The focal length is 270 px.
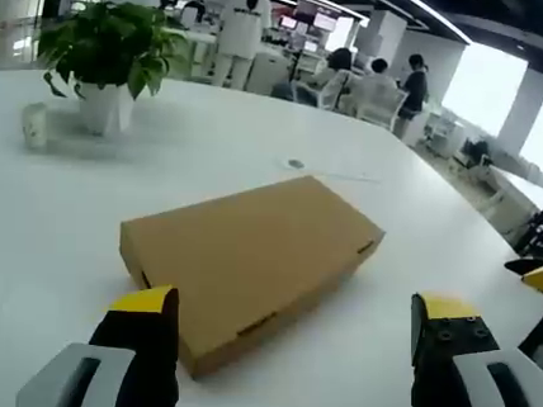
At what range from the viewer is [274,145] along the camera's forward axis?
0.708 metres

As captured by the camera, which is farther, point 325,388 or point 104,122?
point 104,122

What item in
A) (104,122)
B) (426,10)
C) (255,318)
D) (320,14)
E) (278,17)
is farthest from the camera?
(278,17)

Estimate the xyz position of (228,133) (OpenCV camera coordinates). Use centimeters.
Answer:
(-11.4, -18.3, 68.9)

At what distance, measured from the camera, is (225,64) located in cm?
257.7

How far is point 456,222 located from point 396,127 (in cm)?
337.3

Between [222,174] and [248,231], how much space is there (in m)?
0.267

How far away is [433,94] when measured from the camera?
15.661 ft

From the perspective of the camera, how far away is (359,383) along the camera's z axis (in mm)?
252

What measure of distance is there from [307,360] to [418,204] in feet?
1.853

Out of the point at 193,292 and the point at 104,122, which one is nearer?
the point at 193,292

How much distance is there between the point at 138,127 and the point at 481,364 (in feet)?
2.305

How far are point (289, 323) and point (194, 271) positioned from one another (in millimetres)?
146

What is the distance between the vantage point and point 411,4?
393.8 cm

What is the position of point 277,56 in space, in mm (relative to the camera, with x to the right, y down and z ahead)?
(47, -1773, 2912)

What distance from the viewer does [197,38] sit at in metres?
2.679

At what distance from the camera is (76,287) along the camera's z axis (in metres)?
0.249

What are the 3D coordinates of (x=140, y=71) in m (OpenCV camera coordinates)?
(-0.243, -0.231, 0.402)

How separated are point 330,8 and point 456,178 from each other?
323.8cm

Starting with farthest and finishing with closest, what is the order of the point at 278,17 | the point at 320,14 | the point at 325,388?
the point at 278,17, the point at 320,14, the point at 325,388

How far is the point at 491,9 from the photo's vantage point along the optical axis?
252.4cm

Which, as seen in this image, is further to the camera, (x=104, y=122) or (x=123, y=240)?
(x=104, y=122)

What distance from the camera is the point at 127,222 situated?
0.248 metres
